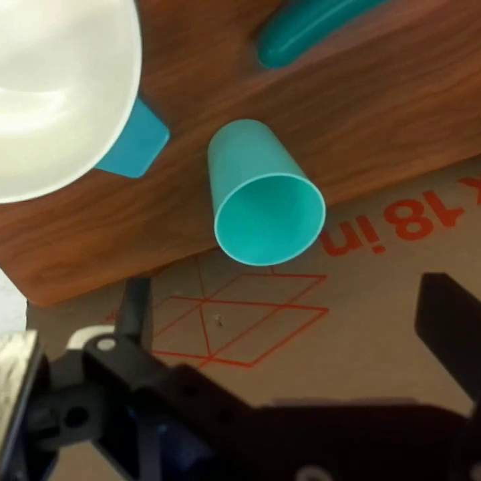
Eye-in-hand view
Query: How much is the width of the blue cup? Reply in plain English.
Result: The true width of the blue cup is 4.4 cm.
Query: distance from camera to the blue cup? Reply in plain English.
Result: The distance from the camera to the blue cup is 24.0 cm.
